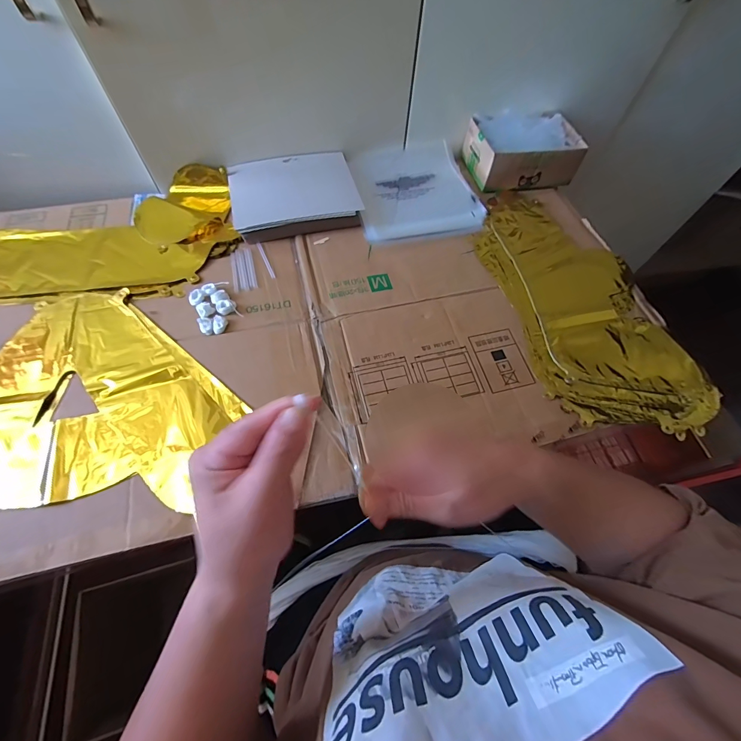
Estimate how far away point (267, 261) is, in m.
0.546
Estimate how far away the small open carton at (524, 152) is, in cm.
65.1
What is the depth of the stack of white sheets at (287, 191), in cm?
59.5
